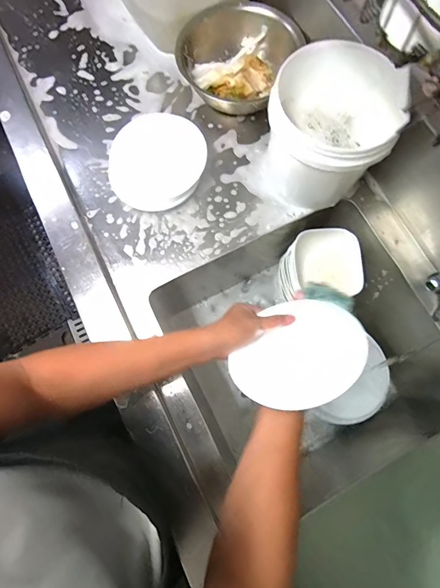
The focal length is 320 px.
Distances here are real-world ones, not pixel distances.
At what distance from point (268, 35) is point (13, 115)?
0.607 meters

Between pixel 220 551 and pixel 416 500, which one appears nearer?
pixel 220 551

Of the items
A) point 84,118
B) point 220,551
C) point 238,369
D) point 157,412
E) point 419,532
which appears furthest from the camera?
point 84,118

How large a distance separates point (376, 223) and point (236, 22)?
0.533m

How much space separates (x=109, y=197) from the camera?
701mm

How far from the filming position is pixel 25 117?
0.737m

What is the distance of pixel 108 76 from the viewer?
0.772m

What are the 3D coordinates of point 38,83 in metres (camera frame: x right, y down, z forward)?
(-0.430, -0.499, 0.767)

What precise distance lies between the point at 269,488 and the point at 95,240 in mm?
558

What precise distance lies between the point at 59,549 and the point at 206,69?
844 mm

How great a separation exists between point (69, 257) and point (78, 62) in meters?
0.496

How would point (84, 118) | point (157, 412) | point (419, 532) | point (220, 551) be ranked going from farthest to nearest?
point (84, 118)
point (419, 532)
point (157, 412)
point (220, 551)

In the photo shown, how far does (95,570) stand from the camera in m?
0.250

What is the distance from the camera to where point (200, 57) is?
749 millimetres

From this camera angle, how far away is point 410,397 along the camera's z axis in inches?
31.68

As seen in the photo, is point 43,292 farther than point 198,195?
Yes

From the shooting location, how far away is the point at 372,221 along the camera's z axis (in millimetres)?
681

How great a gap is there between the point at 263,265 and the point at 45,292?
112.1cm

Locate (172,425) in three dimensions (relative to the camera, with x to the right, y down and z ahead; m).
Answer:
(-0.085, 0.237, 0.581)

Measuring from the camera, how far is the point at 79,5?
81.3cm

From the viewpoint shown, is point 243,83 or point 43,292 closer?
point 243,83

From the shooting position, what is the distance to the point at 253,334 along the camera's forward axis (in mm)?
491

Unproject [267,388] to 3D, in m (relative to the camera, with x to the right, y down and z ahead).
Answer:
(0.065, 0.128, 0.440)
